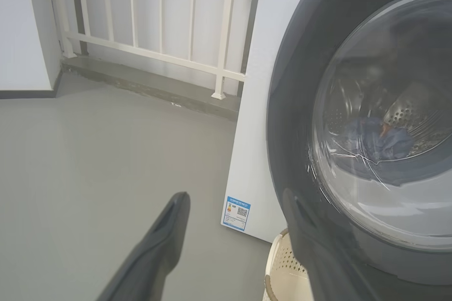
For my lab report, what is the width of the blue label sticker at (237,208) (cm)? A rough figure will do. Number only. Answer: 6
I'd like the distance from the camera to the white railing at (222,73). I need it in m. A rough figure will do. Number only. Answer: 1.18
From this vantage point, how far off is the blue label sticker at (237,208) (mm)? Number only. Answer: 614
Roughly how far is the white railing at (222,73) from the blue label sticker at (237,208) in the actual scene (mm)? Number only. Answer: 789
